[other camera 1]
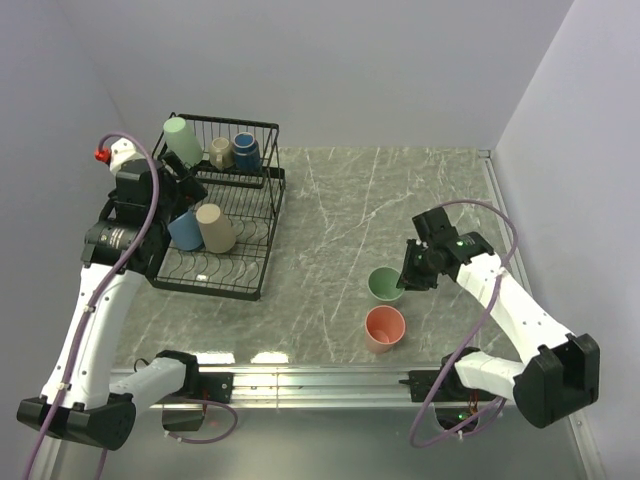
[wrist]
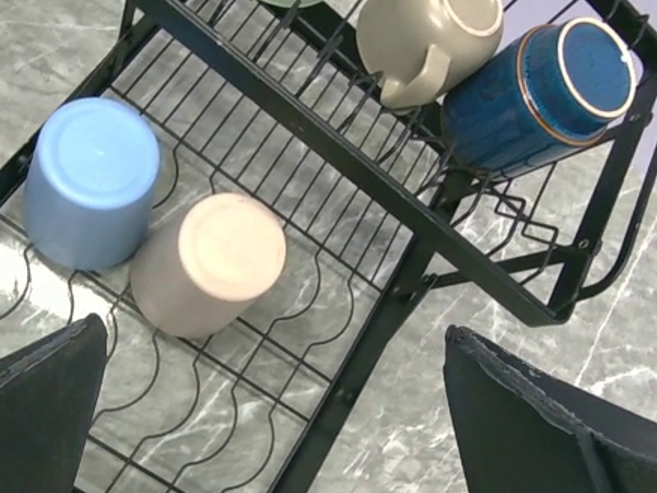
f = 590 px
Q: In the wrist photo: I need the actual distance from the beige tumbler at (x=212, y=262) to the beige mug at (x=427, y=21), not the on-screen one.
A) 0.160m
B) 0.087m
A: A
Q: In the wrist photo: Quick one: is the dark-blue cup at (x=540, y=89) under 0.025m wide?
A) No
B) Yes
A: A
